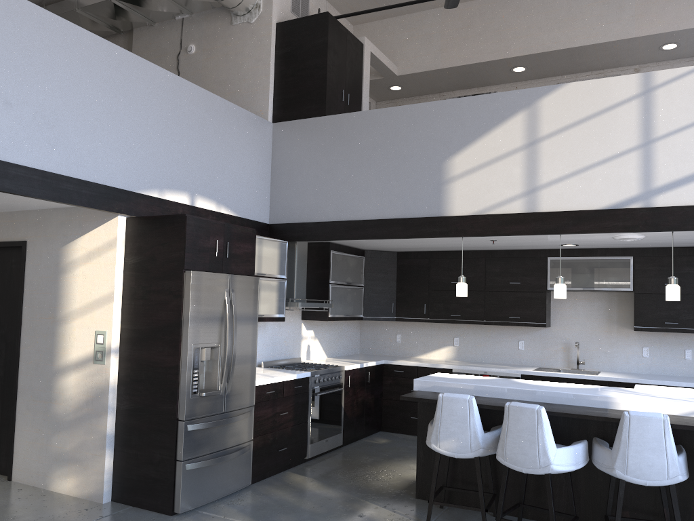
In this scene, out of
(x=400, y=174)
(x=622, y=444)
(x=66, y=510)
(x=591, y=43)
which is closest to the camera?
(x=622, y=444)

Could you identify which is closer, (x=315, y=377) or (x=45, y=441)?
(x=45, y=441)

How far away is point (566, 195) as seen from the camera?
5061 millimetres

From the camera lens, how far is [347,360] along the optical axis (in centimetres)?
730

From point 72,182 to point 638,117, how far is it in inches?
172

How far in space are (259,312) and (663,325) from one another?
427cm

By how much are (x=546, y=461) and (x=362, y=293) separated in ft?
13.6

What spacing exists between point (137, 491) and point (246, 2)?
502 centimetres

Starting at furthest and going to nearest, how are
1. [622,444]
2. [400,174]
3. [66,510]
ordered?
[400,174]
[66,510]
[622,444]

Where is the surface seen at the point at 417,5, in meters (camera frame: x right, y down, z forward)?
(0.91, -3.39, 7.71)

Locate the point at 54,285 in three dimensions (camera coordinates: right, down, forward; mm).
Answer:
(-2409, 133, 4951)

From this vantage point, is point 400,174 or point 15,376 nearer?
point 15,376

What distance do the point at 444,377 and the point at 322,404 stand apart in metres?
1.54

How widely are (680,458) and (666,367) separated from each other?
3298mm

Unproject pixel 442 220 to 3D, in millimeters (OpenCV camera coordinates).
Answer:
(881, -456, 5521)

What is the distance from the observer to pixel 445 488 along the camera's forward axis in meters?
4.65

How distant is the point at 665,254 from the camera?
6.46 m

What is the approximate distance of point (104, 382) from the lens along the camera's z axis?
4.61 m

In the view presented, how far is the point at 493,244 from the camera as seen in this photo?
22.1 ft

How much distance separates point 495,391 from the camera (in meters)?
4.65

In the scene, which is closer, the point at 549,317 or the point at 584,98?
the point at 584,98

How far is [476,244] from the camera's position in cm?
680

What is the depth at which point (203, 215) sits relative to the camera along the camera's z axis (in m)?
5.48
